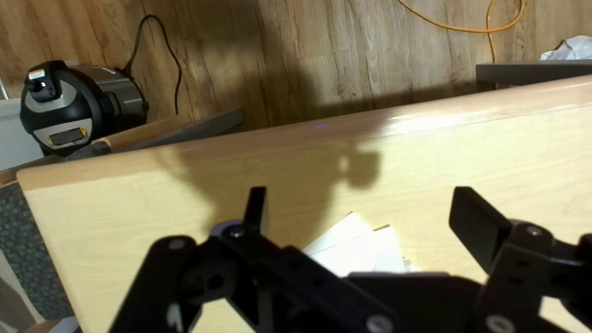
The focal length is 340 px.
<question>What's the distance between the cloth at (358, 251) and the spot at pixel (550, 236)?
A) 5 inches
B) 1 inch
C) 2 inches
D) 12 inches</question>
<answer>D</answer>
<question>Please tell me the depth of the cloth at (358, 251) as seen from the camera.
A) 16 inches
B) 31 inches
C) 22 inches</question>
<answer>A</answer>
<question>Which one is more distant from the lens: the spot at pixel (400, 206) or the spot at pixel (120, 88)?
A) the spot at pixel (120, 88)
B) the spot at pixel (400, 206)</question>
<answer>A</answer>
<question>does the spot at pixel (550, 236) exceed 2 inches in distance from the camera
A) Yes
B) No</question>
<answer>A</answer>
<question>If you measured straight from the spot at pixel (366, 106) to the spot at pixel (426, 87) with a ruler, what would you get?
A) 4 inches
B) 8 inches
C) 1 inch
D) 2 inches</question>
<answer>B</answer>
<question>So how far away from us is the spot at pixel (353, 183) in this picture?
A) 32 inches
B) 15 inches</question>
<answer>B</answer>
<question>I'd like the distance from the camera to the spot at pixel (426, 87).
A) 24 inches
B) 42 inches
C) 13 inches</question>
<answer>B</answer>
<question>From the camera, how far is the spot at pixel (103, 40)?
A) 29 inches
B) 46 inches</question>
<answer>B</answer>
